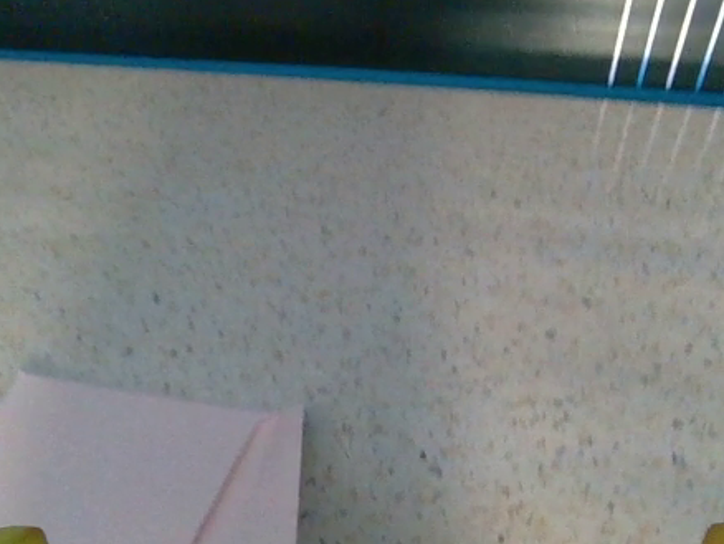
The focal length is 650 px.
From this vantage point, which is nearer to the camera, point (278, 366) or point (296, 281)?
point (278, 366)

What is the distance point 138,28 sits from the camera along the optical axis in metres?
0.505

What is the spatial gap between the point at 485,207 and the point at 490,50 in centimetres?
17.0

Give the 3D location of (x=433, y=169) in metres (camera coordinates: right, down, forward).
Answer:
(0.039, -0.056, 0.361)

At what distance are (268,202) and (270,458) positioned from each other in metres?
0.156

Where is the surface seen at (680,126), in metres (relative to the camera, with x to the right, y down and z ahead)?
(0.186, -0.085, 0.383)

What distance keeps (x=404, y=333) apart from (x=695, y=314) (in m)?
0.123

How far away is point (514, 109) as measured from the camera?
406 millimetres

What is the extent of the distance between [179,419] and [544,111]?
0.286 m

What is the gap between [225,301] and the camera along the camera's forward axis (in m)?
0.289

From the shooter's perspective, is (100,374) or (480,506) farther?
(100,374)

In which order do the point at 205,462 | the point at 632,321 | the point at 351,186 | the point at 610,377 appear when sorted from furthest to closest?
the point at 351,186, the point at 632,321, the point at 610,377, the point at 205,462

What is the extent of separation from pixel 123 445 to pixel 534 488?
14.8cm

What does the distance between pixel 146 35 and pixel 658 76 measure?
14.64 inches

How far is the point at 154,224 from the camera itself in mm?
334

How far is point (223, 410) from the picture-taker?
0.801 feet

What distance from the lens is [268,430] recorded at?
0.774 feet

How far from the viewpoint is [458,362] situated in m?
0.257

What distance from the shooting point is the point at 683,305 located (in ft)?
0.902

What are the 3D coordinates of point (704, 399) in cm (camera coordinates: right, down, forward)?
(12.8, 4.8, 23.8)

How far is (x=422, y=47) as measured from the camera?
1.516 feet

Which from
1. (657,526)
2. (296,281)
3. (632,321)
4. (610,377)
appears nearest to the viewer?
(657,526)

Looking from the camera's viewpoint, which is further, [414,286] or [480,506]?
[414,286]
